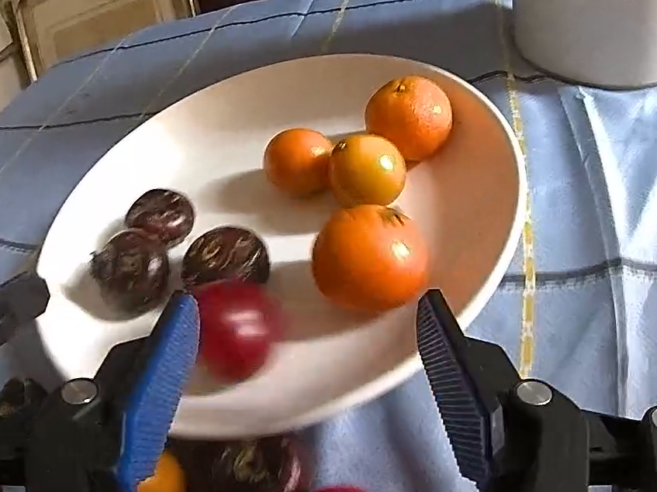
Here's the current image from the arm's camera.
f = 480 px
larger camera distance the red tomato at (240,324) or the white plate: The white plate
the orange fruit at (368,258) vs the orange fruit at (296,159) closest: The orange fruit at (368,258)
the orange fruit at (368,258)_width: 4.4 cm
